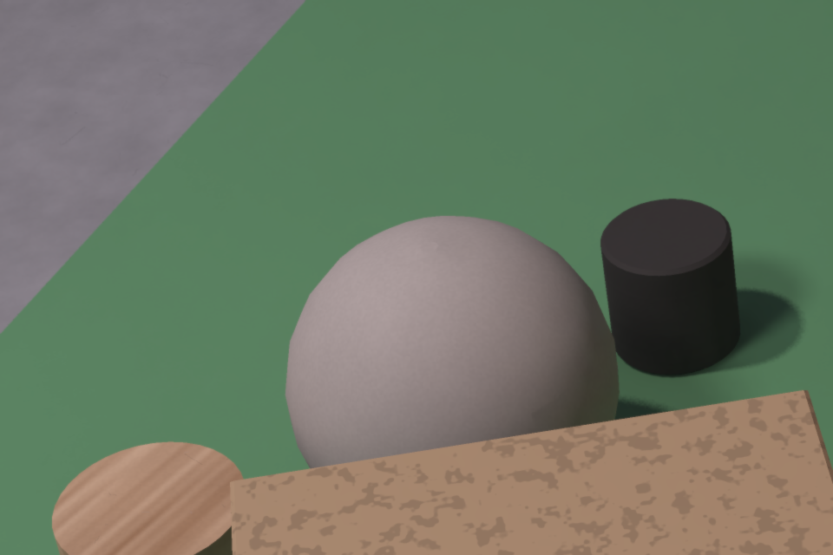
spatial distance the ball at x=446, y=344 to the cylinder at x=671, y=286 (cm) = 8.0
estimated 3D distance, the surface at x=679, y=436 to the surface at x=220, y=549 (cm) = 11.5
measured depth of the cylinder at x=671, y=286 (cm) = 59.9
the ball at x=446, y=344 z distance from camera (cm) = 53.6
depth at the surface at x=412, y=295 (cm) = 54.1
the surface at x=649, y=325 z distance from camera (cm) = 60.7
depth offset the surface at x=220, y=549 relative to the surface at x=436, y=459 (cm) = 7.4
